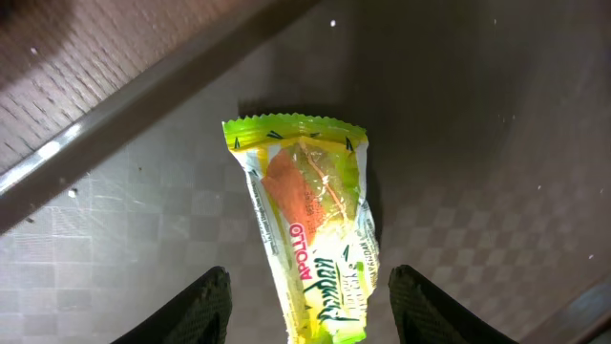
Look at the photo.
distance from camera to the spot at pixel x=121, y=51?
(A) 5.3 cm (B) 10.7 cm

B

What distance separates the spot at pixel x=492, y=142 from the camera?
(A) 34.6 cm (B) 16.4 cm (C) 7.8 cm (D) 72.8 cm

B

From this vantage point, how far off is the spot at pixel x=45, y=234?
(A) 3.3 cm (B) 23.1 cm (C) 12.0 cm (D) 6.3 cm

C

From the camera's viewpoint, is the spot at pixel x=347, y=187 closer in than the spot at pixel x=512, y=220?
(A) No (B) Yes

B

Please compute the straight-line distance between the spot at pixel x=307, y=327 and the spot at pixel x=347, y=187.
(A) 6.7 cm (B) 3.1 cm

A

Need depth of the spot at pixel x=284, y=216 from the camera.
(A) 12.4 cm (B) 20.1 cm

A

What's the distance between the spot at pixel x=284, y=216 and the spot at pixel x=121, y=51?
(A) 5.4 cm (B) 8.3 cm

B

